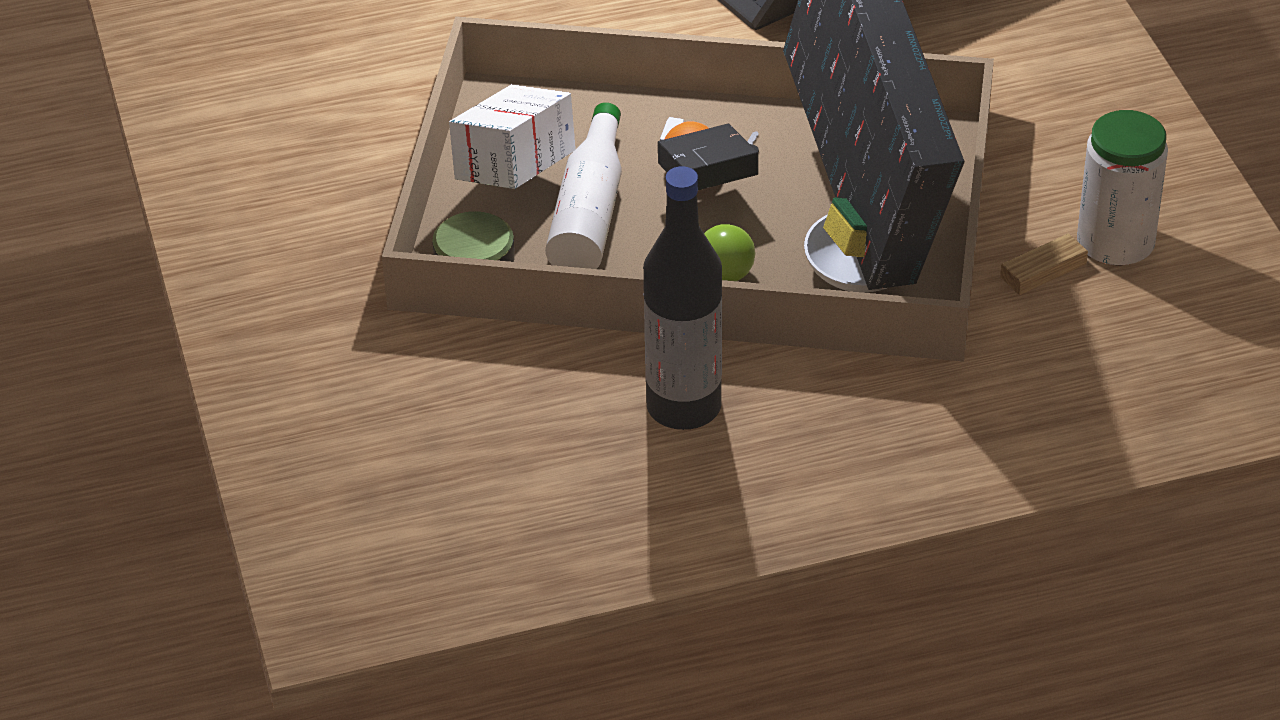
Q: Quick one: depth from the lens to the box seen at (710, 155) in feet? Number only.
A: 10.5
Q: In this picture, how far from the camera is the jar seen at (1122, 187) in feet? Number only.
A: 10.2
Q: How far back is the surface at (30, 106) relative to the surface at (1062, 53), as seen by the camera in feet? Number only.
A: 3.7
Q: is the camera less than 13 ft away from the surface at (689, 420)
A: Yes
